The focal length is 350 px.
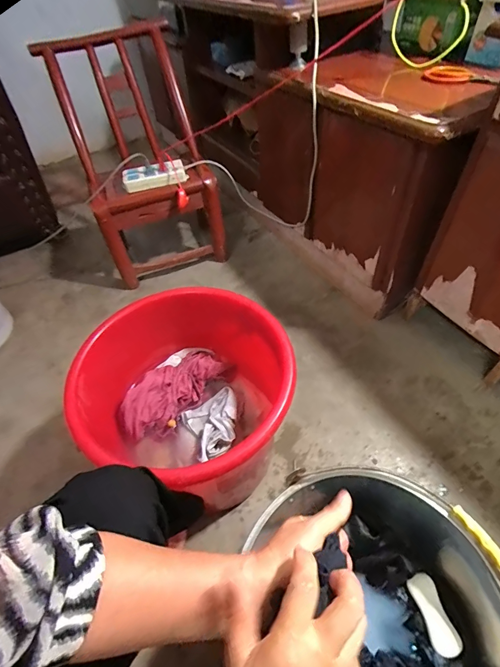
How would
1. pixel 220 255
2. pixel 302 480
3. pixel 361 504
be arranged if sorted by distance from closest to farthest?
pixel 302 480, pixel 361 504, pixel 220 255

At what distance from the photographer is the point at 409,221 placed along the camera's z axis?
30.54 inches

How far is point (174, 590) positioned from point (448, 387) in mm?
818

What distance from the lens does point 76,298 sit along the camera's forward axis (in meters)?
1.17

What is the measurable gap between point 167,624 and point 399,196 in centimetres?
80.2

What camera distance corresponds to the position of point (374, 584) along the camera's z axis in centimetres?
51.5

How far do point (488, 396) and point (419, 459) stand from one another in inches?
10.14

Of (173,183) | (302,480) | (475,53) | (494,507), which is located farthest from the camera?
(173,183)

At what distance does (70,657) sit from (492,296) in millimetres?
846

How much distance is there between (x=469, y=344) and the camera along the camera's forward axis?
95.0 cm

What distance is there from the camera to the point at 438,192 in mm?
743

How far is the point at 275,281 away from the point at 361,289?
0.30 metres

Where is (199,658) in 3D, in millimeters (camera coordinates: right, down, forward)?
(-83, 539, 603)

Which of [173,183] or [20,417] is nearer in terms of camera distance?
[20,417]

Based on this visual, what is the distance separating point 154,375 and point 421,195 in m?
0.66

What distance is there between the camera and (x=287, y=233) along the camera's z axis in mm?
1253

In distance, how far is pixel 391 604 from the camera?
19.90 inches

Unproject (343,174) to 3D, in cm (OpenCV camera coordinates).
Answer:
(26.0, -44.3, 95.8)

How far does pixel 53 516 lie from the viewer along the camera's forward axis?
30.5cm

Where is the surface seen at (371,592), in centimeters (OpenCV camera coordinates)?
(17.5, 37.2, 51.5)

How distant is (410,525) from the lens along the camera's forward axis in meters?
0.53

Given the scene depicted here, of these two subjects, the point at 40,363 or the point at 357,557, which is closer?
the point at 357,557

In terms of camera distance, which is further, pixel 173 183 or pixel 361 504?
pixel 173 183
